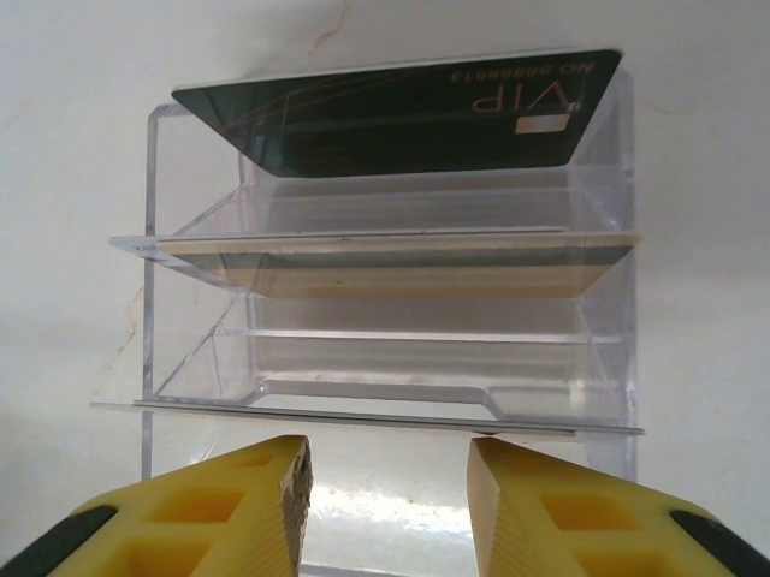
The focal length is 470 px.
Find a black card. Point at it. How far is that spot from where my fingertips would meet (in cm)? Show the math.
Where the fingertips would meet: pixel (389, 457), depth ≈ 9.4 cm
Black card: pixel (501, 113), depth ≈ 9.9 cm
Forward = object depth - fingertip depth = 9.9 - 9.4 = 0.5 cm
Right of the fingertips ≈ 2.3 cm
Down from the fingertips ≈ -7.0 cm
Total distance = √(forward² + right² + down²) = √(0.5² + 2.3² + (-7.0)²) = 7.4 cm
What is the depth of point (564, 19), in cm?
12.8
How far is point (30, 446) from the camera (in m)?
0.19
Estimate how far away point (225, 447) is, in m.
0.17
